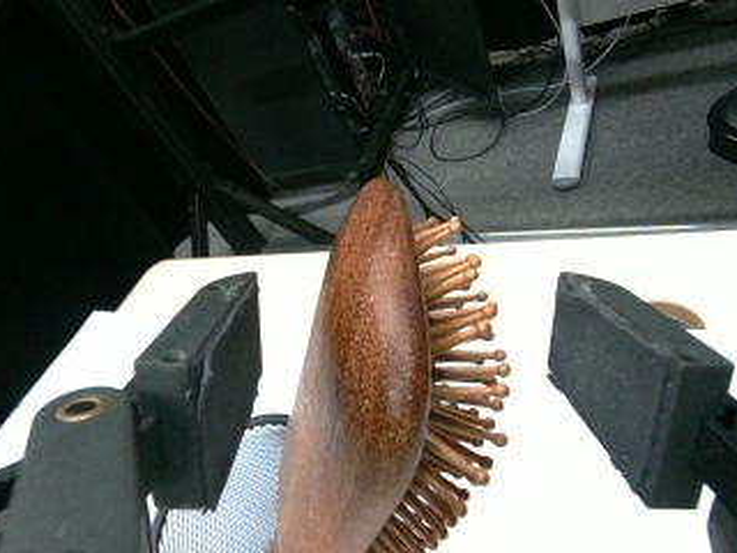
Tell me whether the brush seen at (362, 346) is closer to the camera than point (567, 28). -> yes
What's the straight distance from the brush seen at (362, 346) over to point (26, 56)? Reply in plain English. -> The 3D distance between the brush seen at (362, 346) and point (26, 56) comes to 153 cm.
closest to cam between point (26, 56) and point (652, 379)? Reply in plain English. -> Looking at point (26, 56) and point (652, 379), what sits nearer the lens is point (652, 379).
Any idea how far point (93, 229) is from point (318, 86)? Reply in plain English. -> In the real scene, point (93, 229) and point (318, 86) are separated by 77 cm, point to point.
